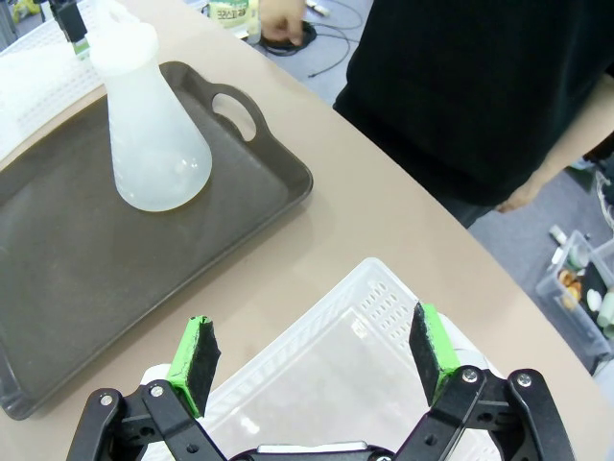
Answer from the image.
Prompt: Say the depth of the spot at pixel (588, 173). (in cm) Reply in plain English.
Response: The distance between the lens and the spot at pixel (588, 173) is 155.9cm.

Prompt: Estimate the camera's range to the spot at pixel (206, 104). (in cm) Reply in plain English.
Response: The estimated depth of the spot at pixel (206, 104) from the camera is 39.1cm.

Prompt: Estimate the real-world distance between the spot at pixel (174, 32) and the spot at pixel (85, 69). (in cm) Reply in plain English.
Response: The spot at pixel (174, 32) and the spot at pixel (85, 69) are 16.0cm apart.

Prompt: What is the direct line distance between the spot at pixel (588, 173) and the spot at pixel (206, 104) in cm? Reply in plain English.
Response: The distance of the spot at pixel (588, 173) from the spot at pixel (206, 104) is about 215.1cm.

